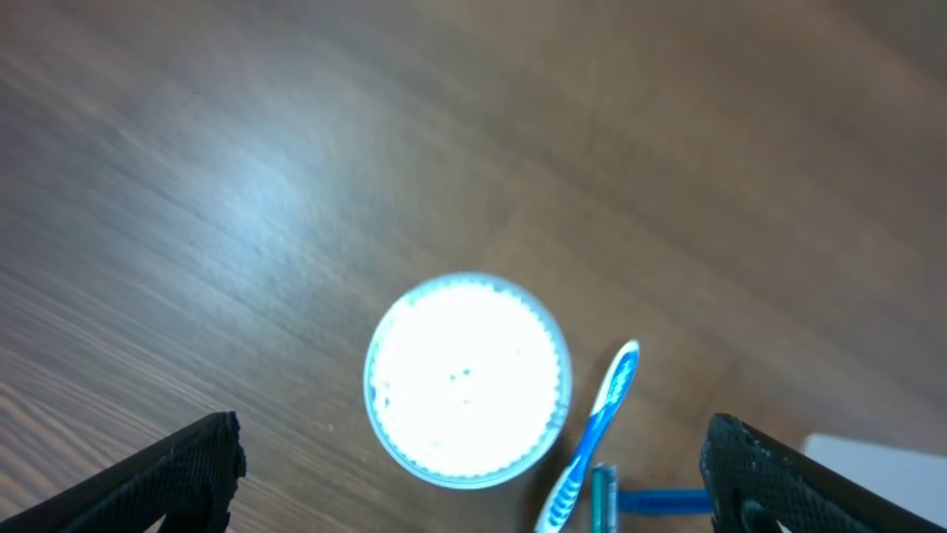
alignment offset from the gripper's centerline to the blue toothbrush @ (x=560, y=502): 4.4 centimeters to the right and 14.5 centimeters down
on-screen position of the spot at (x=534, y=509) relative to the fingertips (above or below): below
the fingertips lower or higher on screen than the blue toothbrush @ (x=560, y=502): higher
